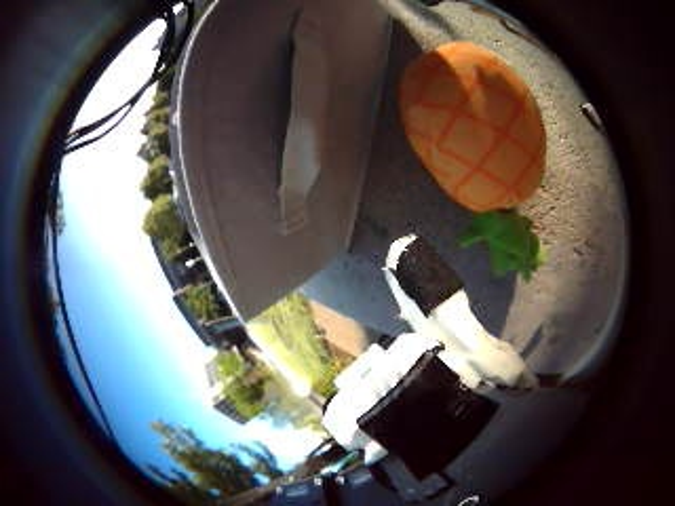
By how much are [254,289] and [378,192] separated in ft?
0.503

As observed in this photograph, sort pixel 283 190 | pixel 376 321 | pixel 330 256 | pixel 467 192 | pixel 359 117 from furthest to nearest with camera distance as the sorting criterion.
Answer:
1. pixel 376 321
2. pixel 330 256
3. pixel 359 117
4. pixel 283 190
5. pixel 467 192

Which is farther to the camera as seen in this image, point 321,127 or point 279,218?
point 279,218

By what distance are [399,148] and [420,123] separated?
8.1 cm

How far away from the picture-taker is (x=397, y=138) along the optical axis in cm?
12.8

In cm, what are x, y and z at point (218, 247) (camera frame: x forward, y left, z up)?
(7.2, 6.2, 0.1)

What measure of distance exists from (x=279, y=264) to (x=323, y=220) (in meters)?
0.055

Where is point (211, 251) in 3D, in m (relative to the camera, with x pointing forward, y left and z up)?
(0.070, 0.064, -0.002)

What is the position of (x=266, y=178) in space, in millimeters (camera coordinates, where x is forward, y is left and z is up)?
(77, 37, 38)

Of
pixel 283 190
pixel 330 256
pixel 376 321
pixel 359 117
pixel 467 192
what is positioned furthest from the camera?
pixel 376 321

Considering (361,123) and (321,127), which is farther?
(361,123)

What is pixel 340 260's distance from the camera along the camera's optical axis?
26.0 cm

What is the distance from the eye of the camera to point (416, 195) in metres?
0.143

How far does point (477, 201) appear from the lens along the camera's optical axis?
62mm

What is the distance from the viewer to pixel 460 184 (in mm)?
63

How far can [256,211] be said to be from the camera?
0.083 metres

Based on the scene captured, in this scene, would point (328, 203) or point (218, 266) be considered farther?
point (328, 203)

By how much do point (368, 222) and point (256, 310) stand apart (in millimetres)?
155

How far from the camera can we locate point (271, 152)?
0.071m

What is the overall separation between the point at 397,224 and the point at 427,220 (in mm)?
33

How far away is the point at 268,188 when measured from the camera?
0.269 feet

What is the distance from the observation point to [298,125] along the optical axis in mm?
58

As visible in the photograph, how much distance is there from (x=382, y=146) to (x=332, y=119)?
2.83 inches
